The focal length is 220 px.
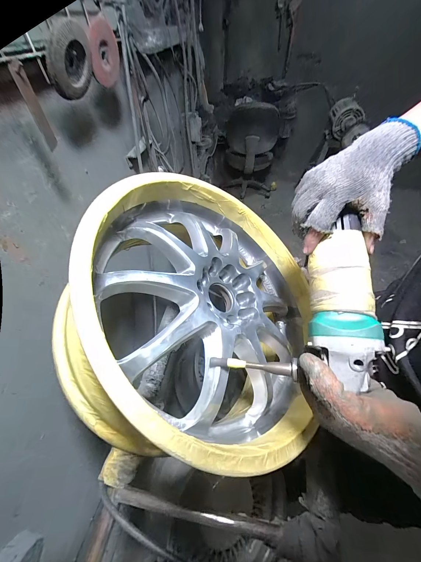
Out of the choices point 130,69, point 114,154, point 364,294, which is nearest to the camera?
point 364,294

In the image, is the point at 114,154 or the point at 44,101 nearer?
the point at 44,101

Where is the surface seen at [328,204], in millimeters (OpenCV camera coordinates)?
(143, -93, 267)

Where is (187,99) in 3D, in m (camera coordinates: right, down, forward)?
(-0.109, -0.857, 1.049)

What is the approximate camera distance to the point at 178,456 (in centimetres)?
21.6

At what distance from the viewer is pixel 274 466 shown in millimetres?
267

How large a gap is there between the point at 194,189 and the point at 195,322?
281 millimetres

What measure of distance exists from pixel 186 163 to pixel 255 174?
871 millimetres

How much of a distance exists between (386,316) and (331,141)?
1735mm

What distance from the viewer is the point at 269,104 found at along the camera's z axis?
150.7 cm

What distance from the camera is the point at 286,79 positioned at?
4.916 feet

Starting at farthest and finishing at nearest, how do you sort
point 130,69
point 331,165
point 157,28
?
point 157,28, point 130,69, point 331,165

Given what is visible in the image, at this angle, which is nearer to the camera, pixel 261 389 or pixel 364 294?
pixel 364 294

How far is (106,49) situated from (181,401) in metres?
1.00

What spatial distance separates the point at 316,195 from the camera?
0.925 feet

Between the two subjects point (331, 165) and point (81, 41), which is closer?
point (331, 165)

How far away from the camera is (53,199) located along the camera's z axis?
0.44 meters

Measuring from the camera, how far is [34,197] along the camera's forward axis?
0.40 m

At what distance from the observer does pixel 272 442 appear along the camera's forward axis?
296mm

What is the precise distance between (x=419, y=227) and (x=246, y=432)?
19.68 inches

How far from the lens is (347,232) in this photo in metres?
0.28

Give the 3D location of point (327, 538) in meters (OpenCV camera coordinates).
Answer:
(0.157, 0.346, 0.298)

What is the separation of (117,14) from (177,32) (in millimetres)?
488
